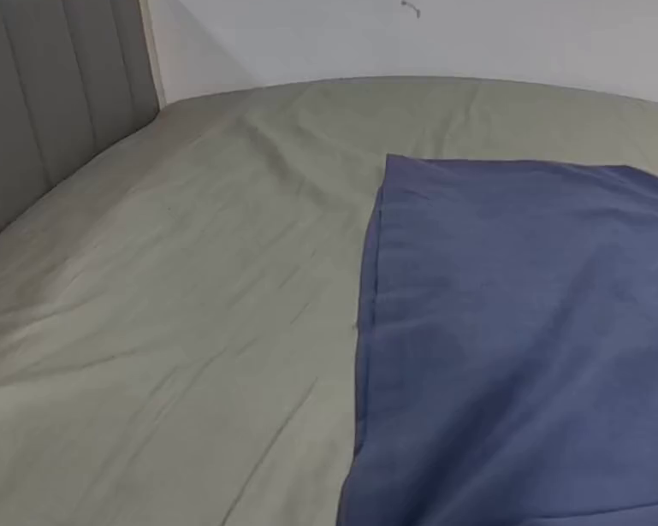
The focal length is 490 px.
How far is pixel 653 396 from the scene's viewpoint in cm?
21.9

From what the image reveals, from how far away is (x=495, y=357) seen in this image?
25.5cm

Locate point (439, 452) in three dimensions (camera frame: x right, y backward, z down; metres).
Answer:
(0.049, -0.201, 0.084)

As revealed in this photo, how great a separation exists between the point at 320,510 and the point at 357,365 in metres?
0.092

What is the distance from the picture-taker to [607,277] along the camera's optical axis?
1.074 ft

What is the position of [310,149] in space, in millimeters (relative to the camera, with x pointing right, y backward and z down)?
(-26, -623, -146)

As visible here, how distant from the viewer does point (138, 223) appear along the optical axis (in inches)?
19.36

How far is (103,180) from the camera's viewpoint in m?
0.666

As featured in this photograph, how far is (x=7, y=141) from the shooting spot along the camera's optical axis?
0.616 m

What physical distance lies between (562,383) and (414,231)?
19.5cm

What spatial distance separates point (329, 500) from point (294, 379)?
83 mm

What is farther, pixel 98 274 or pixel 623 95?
pixel 623 95

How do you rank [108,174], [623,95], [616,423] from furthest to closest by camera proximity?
[623,95] → [108,174] → [616,423]

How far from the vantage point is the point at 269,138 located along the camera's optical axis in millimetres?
681

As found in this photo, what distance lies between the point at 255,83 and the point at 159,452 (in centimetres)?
106.6

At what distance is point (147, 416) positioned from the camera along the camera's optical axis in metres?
0.252

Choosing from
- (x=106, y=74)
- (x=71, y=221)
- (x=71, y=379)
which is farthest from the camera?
(x=106, y=74)

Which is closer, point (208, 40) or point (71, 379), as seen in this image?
point (71, 379)

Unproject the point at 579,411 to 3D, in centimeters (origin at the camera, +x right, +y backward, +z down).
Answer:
(12.5, -21.3, 6.9)

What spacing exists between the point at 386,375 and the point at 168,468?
12.4 centimetres

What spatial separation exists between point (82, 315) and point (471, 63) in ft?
3.301

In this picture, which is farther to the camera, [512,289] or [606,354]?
[512,289]

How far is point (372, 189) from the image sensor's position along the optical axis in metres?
0.486
